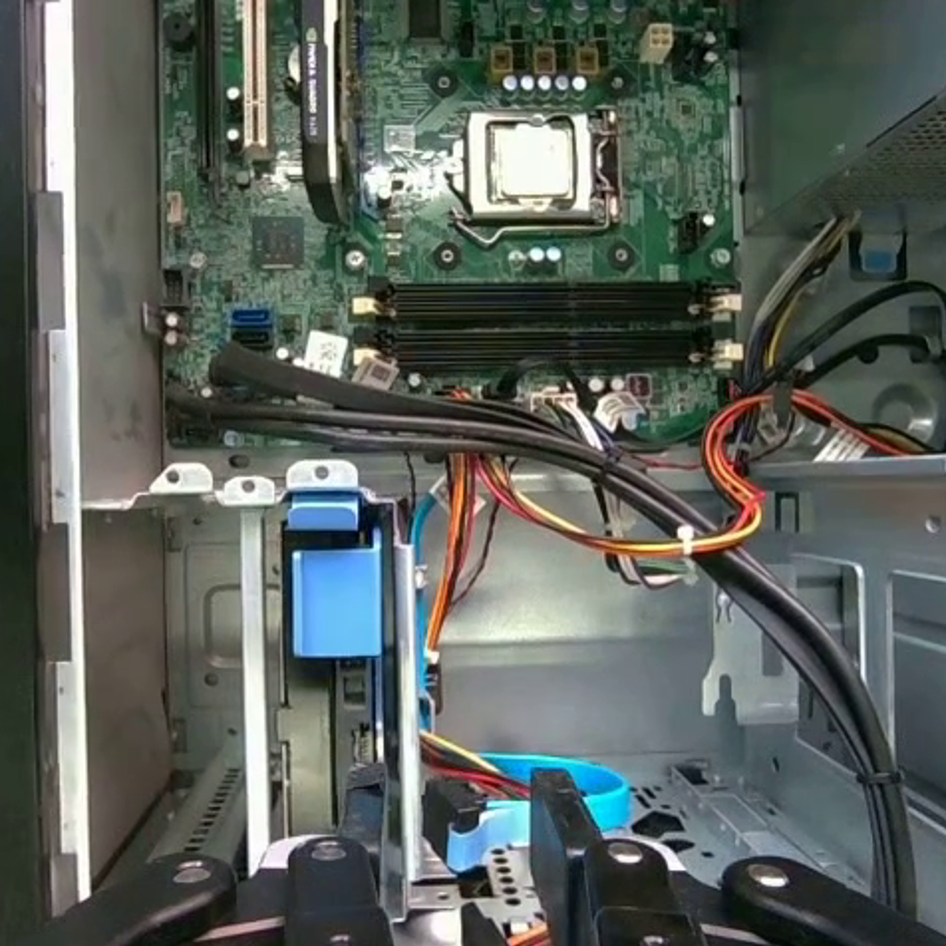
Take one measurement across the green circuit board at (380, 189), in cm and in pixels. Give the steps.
Real size ≈ 24.3 cm
Opposite edges: (164, 197), (728, 177)
Size in the image = √((728 − 164)² + (197 − 177)²) = 564 px
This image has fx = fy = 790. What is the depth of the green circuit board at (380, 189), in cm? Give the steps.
Distance from the camera = focal length × real size ÷ size in the image = 790 × 24.3 ÷ 564 = 34.0 cm
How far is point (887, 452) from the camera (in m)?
0.297
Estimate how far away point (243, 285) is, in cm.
33.2
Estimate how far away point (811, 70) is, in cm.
29.1
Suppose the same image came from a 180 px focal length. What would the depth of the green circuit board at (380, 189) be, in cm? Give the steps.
Distance from the camera = focal length × real size ÷ size in the image = 180 × 24.3 ÷ 564 = 7.8 cm
